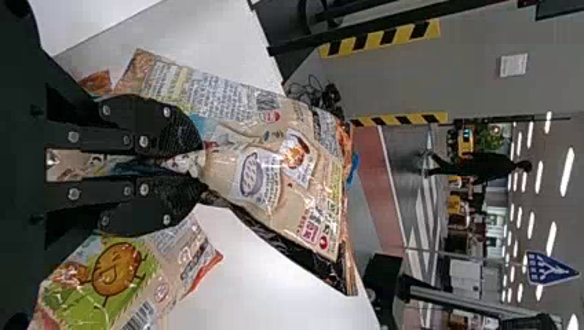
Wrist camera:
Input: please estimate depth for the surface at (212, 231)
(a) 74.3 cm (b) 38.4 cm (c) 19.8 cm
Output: b
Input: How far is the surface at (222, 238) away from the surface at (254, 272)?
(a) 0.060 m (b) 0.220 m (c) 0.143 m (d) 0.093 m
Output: d
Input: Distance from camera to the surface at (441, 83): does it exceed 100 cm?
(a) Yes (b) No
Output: a
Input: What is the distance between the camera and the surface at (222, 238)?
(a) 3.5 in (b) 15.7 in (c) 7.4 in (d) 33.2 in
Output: b
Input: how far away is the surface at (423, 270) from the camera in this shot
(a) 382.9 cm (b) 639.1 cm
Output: b
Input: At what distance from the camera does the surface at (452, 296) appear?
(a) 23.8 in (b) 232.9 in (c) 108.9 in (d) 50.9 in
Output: c
